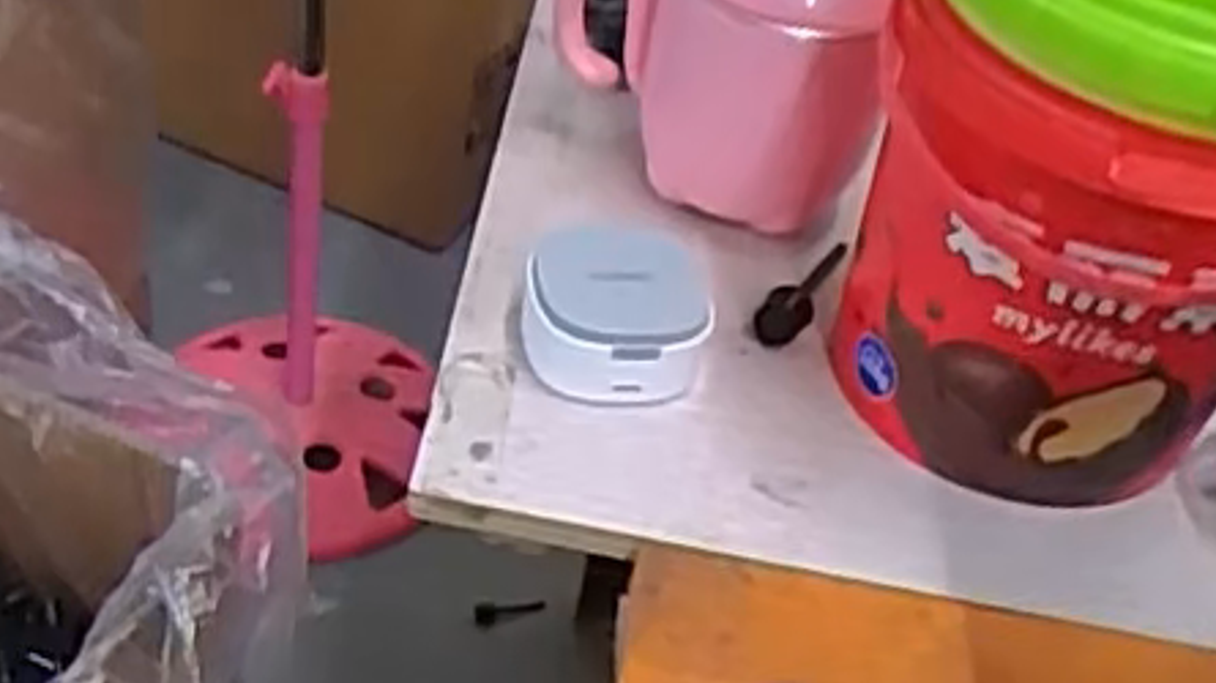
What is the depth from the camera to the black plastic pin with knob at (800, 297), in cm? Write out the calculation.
Edge pixels: (753, 339), (847, 246)
True size across the view ≈ 4.2 cm
Size in pixels = √((847 - 753)² + (339 - 246)²) = 132 px
Focal length ≈ 1590 px
Distance = focal length × true size / size in pixels = 1590 × 4.2 / 132 = 50.6 cm
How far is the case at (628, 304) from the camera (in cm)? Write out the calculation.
Edge pixels: (519, 314), (715, 314)
True size across the view ≈ 5.9 cm
Size in pixels = 715 - 519 = 196 px
Distance = focal length × true size / size in pixels = 1590 × 5.9 / 196 = 47.9 cm
